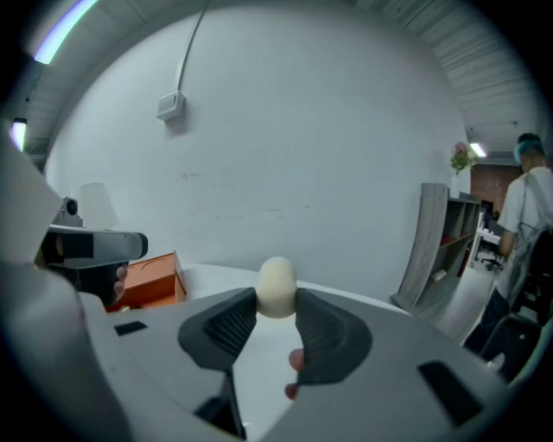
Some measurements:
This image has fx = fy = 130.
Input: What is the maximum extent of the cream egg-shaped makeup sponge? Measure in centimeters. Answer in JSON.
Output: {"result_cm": 4.7}
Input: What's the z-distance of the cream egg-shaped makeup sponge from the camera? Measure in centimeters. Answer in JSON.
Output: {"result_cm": 8.7}
